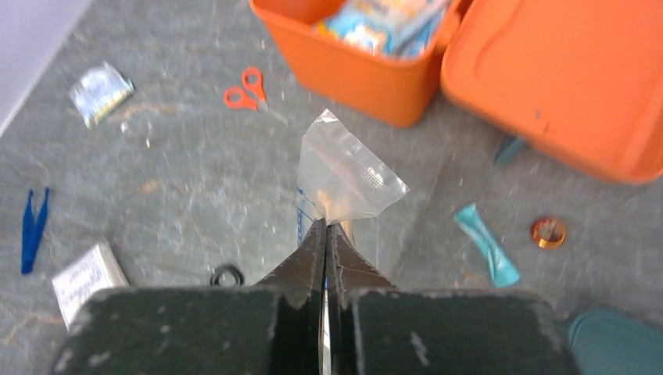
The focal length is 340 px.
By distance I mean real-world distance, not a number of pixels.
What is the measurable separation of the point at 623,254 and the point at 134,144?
1.699ft

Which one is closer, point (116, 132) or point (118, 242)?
point (118, 242)

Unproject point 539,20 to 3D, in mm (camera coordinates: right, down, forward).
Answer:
(160, -128, 255)

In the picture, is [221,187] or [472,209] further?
[221,187]

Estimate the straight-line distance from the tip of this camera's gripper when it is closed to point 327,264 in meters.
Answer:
0.052

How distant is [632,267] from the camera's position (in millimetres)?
277

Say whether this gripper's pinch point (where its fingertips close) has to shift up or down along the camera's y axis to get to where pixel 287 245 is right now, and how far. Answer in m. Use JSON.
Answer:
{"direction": "down", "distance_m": 0.041}

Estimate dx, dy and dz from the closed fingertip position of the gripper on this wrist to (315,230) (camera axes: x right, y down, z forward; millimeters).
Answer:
(-4, -1, -25)

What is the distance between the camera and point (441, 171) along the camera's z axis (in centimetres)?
32.9

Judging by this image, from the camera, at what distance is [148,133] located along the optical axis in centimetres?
41.6

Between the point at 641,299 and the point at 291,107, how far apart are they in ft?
1.194

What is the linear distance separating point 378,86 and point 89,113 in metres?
0.383

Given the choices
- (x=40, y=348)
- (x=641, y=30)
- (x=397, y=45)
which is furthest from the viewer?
(x=40, y=348)

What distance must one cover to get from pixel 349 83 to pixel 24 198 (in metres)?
0.446

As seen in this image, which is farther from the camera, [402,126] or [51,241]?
[51,241]

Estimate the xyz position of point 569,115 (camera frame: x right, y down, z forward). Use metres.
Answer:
(0.173, -0.053, 0.241)

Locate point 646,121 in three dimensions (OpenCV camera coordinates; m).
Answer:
(0.223, -0.047, 0.237)

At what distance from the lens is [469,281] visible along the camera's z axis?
0.300 metres

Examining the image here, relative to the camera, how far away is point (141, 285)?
14.43 inches

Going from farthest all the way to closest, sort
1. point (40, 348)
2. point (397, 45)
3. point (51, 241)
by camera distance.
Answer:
point (51, 241)
point (40, 348)
point (397, 45)

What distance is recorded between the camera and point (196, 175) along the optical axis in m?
0.387

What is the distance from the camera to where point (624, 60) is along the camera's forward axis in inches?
9.90

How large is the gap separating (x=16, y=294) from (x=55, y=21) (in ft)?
1.315

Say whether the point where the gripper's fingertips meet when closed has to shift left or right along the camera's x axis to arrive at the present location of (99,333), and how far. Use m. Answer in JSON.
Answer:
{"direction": "left", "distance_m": 0.020}

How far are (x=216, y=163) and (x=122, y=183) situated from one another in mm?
126

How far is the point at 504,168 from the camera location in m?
0.318

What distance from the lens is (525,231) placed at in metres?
0.300
